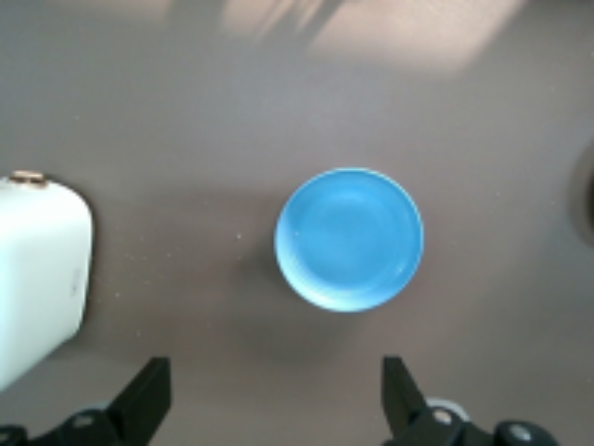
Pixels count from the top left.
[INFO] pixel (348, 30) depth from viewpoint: 448 mm
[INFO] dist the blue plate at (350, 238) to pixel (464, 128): 211 mm
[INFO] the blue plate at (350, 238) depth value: 501 mm
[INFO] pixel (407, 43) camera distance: 453 mm
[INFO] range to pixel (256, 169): 483 mm
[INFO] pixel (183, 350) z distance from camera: 540 mm
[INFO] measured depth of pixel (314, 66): 456 mm
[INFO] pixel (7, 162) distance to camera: 473 mm
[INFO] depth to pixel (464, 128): 478 mm
